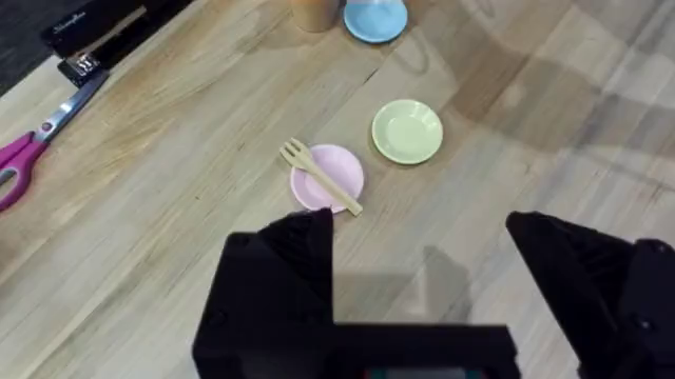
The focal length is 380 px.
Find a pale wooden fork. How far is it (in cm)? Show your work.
Location: (296, 153)
Endpoints: (285, 143), (358, 215)
Size in the image = sqrt((358 - 285)**2 + (215 - 143)**2) = 103 px
True size ~ 11.3 cm
Depth = focal length * true size / size in the image = 380 * 11.3 / 103 = 41.7 cm
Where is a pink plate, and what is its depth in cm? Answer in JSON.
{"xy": [335, 159], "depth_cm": 42.5}
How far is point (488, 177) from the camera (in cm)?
42.9
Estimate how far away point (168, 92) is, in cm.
45.4
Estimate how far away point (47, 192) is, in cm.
41.6
